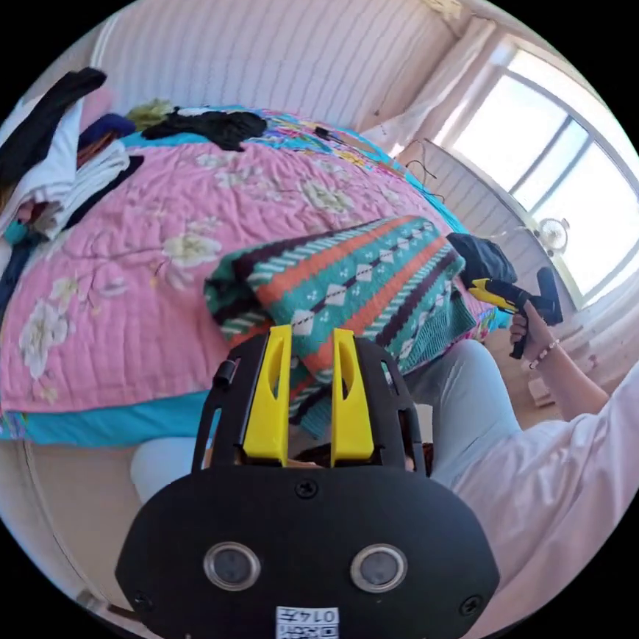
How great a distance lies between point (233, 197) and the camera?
1.280ft

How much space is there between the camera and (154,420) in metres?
0.18

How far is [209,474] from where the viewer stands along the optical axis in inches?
1.74

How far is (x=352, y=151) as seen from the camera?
96.7 centimetres

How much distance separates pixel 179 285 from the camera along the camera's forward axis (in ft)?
0.82

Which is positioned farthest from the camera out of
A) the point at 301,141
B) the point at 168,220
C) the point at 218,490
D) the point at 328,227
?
the point at 301,141

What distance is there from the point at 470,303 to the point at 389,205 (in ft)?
1.43

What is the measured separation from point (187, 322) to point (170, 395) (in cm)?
9.6

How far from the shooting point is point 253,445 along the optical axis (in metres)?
0.06

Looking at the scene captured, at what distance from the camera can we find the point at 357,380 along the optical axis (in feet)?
0.28

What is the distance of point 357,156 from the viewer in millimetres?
930

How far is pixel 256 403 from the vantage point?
7.3cm

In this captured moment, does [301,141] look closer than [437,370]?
No

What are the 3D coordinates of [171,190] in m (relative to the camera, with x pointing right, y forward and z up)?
(-0.328, 0.337, 0.294)

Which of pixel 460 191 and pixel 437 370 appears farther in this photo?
pixel 460 191

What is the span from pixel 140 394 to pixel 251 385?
0.22 m

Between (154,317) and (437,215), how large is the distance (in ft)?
3.82

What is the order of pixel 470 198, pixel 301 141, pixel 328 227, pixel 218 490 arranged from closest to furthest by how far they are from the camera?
pixel 218 490, pixel 328 227, pixel 301 141, pixel 470 198

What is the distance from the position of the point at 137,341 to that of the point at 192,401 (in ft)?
0.35

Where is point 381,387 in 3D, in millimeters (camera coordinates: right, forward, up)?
(26, 82, -28)

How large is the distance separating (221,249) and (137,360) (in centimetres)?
21.1

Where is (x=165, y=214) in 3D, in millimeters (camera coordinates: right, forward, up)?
(-293, 298, 204)

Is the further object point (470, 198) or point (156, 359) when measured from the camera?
point (470, 198)
